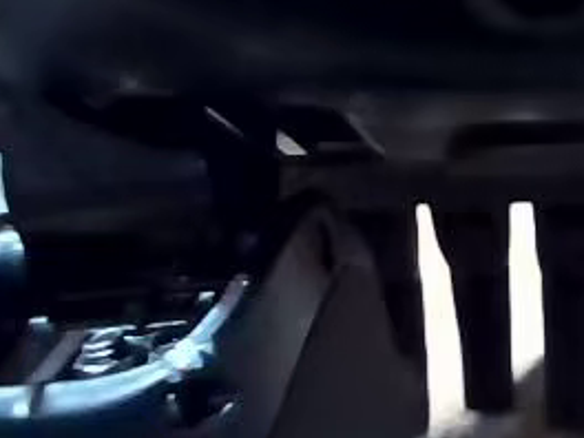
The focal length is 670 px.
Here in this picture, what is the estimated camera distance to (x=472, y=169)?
72 mm

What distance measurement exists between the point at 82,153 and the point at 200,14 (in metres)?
0.02

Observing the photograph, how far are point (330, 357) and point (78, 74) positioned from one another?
0.103ft

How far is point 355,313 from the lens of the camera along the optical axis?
0.07m

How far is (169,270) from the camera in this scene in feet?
0.22

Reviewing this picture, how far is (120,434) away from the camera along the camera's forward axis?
0.172 feet

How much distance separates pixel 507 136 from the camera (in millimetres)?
64

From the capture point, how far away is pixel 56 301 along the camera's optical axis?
0.07m

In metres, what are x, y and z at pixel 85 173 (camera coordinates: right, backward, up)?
(-0.018, -0.068, 0.004)

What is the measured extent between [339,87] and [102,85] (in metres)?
0.02

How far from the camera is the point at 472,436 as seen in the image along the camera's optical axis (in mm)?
150

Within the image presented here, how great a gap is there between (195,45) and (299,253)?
1.8 centimetres

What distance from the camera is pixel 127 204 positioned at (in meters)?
0.07

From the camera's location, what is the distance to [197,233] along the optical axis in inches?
2.60

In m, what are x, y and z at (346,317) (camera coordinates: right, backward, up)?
(0.005, -0.064, -0.009)

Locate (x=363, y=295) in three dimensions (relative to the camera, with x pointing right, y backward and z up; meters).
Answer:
(0.007, -0.067, -0.008)
